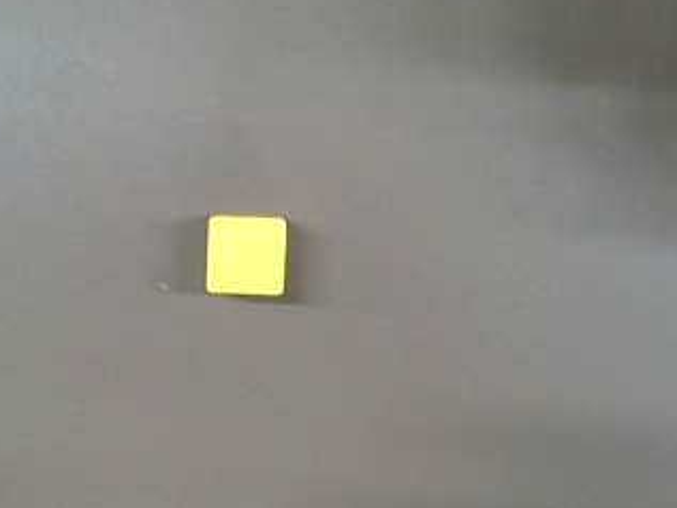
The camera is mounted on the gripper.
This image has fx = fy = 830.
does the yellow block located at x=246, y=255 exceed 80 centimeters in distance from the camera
no
